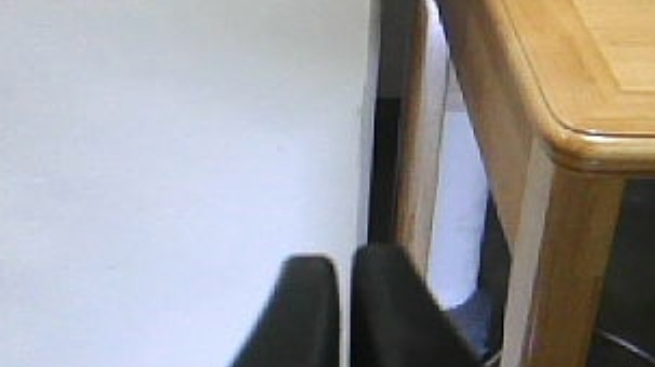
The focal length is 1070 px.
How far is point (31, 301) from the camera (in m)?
0.89
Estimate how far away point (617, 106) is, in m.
0.53
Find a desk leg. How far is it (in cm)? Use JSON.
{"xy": [571, 210], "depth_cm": 54.8}
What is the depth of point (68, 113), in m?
0.81
